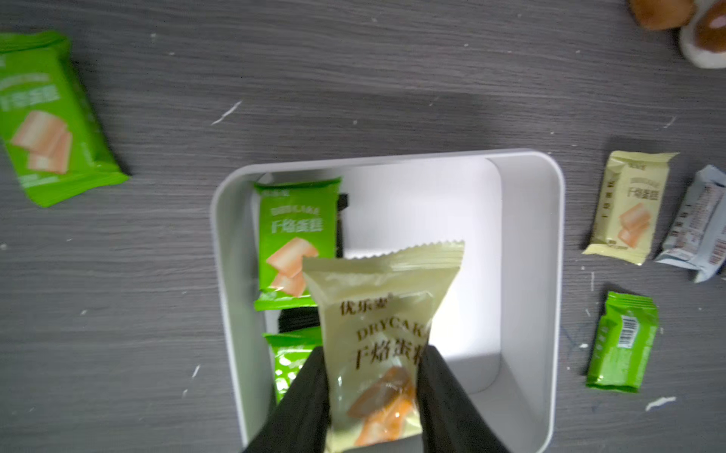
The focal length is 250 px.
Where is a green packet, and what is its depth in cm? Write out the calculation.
Position in the image: (296, 244)
Opposite edges: (297, 182), (297, 306)
Apparent size = 306 - 182 = 124 px
Actual size ≈ 6.8 cm
Depth = focal length * actual size / apparent size = 250 * 6.8 / 124 = 13.7 cm
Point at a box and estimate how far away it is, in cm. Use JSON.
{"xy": [550, 235], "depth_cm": 14.5}
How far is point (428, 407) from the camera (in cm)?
7.4
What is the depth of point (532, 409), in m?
0.171
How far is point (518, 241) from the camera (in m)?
0.175
